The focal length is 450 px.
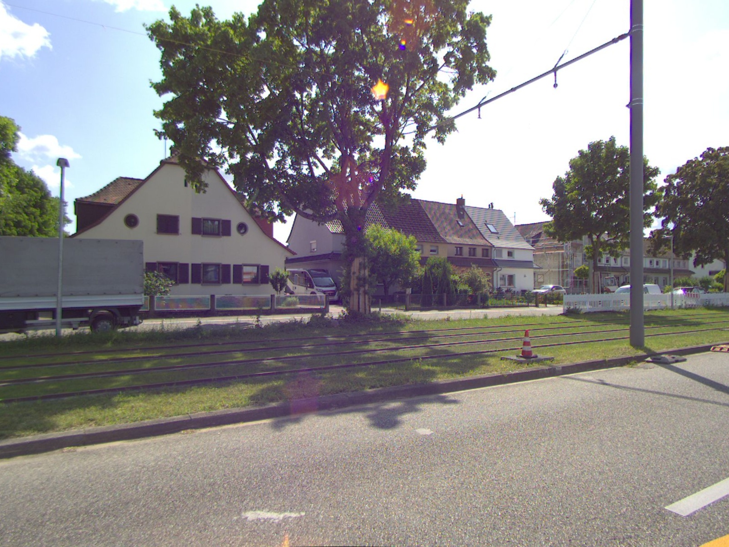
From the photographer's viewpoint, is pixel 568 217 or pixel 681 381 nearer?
pixel 681 381

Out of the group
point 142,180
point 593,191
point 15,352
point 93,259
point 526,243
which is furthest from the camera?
point 526,243

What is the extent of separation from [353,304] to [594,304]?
50.7 ft

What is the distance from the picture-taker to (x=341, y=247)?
18.4m

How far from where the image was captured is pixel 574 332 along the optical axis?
1432 cm

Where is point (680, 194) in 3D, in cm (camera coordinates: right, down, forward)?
(2489, -599, 3654)

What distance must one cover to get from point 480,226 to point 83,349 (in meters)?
44.9

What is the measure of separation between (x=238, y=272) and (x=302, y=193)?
46.1 feet

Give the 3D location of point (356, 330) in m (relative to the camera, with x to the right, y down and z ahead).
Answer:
(-0.27, 1.71, 14.06)

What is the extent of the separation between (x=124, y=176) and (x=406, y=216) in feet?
83.7

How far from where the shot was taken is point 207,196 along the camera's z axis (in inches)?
1100

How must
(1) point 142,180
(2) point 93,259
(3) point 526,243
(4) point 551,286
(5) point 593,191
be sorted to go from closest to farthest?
(2) point 93,259 < (1) point 142,180 < (5) point 593,191 < (4) point 551,286 < (3) point 526,243

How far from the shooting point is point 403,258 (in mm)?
35759

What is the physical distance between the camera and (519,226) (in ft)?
204

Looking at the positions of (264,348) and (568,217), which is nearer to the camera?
(264,348)

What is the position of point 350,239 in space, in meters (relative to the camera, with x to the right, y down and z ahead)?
(-0.57, -1.31, 17.95)

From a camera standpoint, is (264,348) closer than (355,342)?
Yes

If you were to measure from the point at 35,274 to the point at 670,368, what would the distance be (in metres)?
15.0

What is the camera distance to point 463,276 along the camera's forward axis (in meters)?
33.9

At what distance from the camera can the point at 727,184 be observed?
3365 cm

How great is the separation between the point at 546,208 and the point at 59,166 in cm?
2504

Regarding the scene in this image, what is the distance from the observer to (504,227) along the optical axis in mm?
52401

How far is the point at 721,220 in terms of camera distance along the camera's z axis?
35712mm
